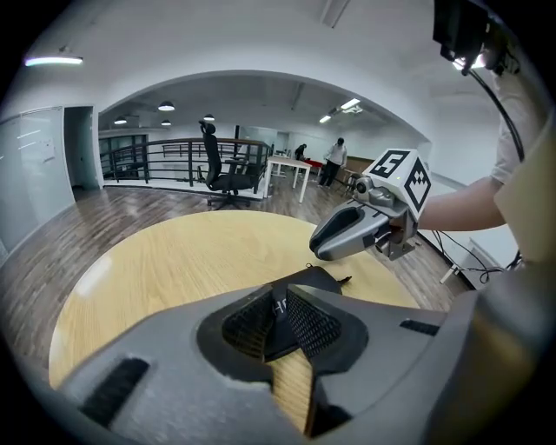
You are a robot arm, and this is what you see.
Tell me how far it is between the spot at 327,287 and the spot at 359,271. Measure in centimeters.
14.2

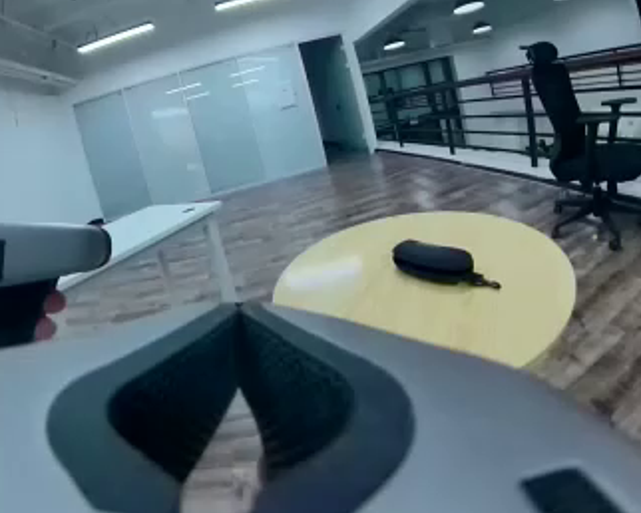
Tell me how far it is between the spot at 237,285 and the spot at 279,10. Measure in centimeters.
468.6

